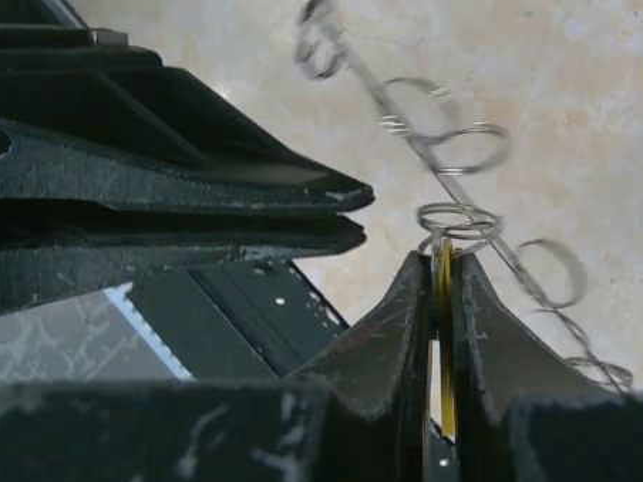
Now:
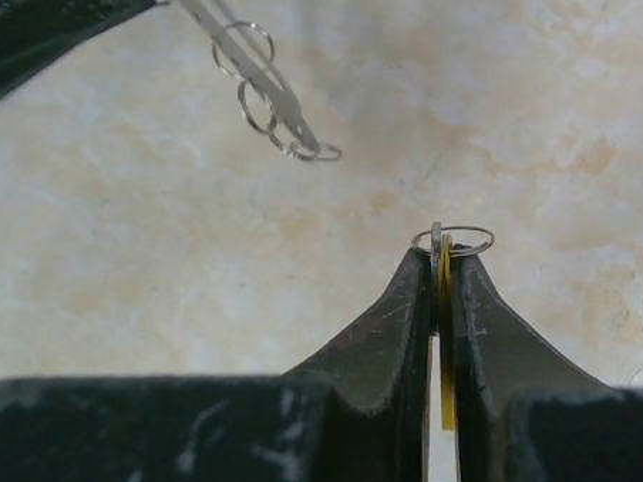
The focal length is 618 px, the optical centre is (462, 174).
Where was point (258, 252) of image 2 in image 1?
[460, 120]
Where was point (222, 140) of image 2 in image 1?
[461, 16]
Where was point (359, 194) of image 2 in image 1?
[560, 105]
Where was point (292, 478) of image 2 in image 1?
on the gripper
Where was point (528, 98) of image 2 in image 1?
out of view
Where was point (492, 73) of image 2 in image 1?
out of view
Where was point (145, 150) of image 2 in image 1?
out of view
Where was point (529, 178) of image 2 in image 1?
out of view
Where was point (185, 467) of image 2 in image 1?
on the gripper
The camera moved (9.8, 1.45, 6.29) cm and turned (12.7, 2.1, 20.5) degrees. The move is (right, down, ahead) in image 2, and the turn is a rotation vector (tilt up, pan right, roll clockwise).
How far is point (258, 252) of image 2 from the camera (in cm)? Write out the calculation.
In image 1: (460, 120)
Lens distortion: small
Corrected for the turn = (460, 120) rotated by (-12.7, -2.1, -20.5) degrees = (443, 263)
Parallax in x = 443 - 258 = 185 px
Pixels from centre = 443 - 462 = -19 px
Depth = (focal length * move right - pixels from centre * move ahead) / parallax = (618 * 9.8 - (-19) * 6.29) / 185 = (6056.4 - (-119.51)) / 185 = 6175.91 / 185 = 33.4 cm
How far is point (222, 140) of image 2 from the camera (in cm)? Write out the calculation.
In image 1: (461, 16)
Lens distortion: small
Corrected for the turn = (461, 16) rotated by (-12.7, -2.1, -20.5) degrees = (409, 167)
Parallax in x = 409 - 222 = 187 px
Pixels from centre = 409 - 462 = -53 px
Depth = (focal length * move right - pixels from centre * move ahead) / parallax = (618 * 9.8 - (-53) * 6.29) / 187 = (6056.4 - (-333.37)) / 187 = 6389.77 / 187 = 34.2 cm
